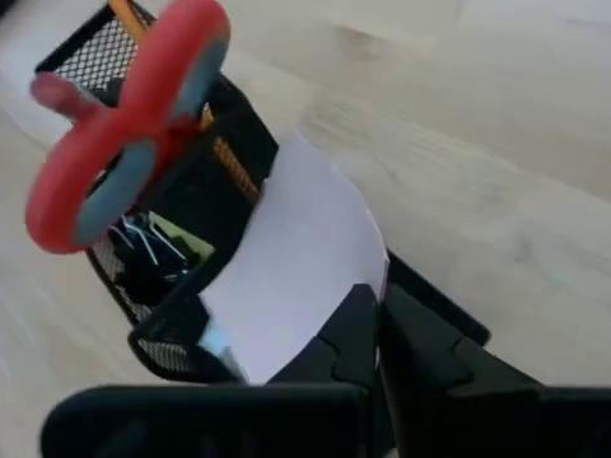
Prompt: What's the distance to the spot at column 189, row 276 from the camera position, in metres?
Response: about 0.184 m

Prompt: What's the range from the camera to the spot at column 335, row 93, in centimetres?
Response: about 26.0 cm

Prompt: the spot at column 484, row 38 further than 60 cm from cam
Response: no

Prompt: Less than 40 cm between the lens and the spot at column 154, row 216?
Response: yes

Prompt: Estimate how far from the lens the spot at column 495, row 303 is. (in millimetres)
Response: about 183 mm

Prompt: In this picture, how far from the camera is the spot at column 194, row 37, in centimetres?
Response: about 8.9 cm

